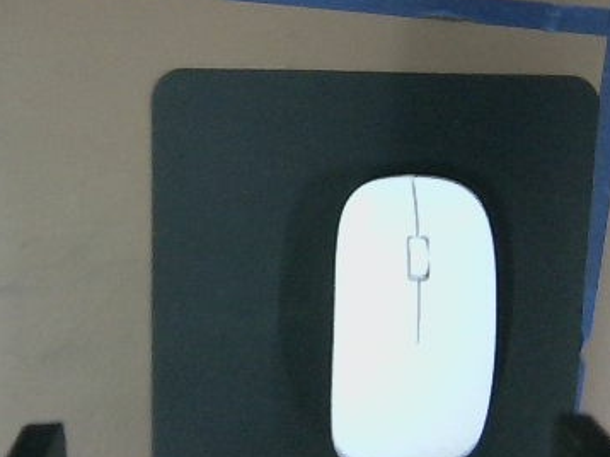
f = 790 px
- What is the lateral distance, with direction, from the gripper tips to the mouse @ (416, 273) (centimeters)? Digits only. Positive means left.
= -5.1
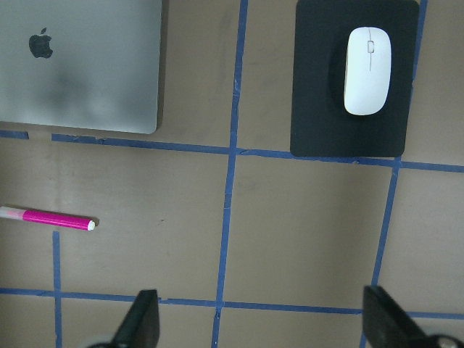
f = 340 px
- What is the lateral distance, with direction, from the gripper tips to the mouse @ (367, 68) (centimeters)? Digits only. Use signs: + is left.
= -15.7
